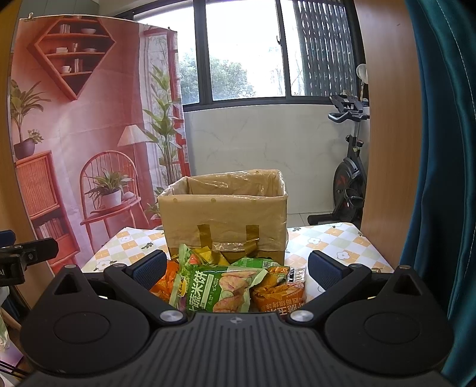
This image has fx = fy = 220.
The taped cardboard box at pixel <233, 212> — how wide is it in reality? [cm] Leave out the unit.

29.1

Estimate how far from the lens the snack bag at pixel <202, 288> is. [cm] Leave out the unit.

35.8

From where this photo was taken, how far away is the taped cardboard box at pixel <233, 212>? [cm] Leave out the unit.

47.8

